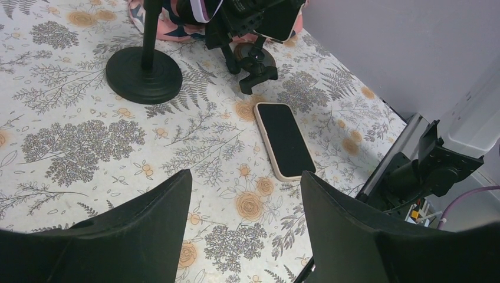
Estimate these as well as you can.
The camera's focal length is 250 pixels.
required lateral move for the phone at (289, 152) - right
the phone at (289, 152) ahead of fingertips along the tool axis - 17.4 centimeters
